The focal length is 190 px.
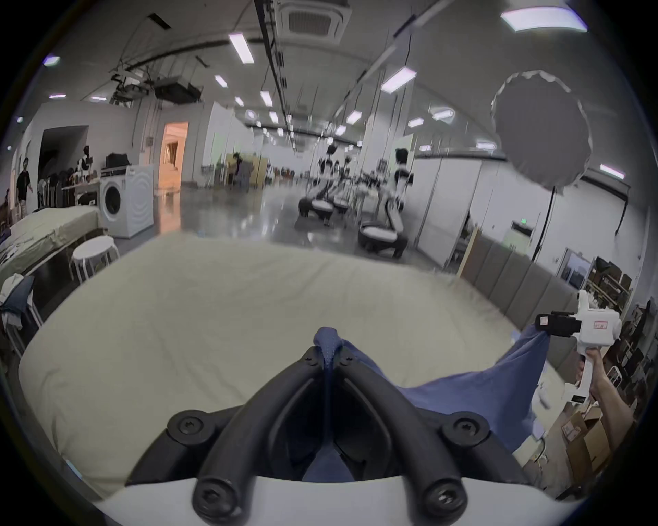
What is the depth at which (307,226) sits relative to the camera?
3.49 m

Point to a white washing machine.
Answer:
(123, 202)

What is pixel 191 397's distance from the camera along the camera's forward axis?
24.8 cm

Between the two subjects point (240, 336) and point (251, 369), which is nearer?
point (251, 369)

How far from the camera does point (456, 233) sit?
2556mm

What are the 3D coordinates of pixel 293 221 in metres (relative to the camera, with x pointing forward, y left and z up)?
(3.597, 0.678, 0.799)

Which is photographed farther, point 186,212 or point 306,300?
point 186,212

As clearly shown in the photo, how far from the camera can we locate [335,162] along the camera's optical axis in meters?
3.65

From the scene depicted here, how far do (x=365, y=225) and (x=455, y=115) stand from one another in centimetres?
725.6

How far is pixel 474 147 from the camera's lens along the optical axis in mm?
5798

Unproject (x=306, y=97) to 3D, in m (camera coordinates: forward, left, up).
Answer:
(5.902, 0.911, 6.679)

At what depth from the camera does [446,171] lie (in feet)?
9.13

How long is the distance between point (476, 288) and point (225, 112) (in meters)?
8.47

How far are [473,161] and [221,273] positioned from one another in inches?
132.05

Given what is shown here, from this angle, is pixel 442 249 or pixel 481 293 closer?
pixel 481 293

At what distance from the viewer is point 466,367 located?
0.45 meters

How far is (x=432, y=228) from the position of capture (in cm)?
313.9

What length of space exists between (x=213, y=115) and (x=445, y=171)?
23.430ft
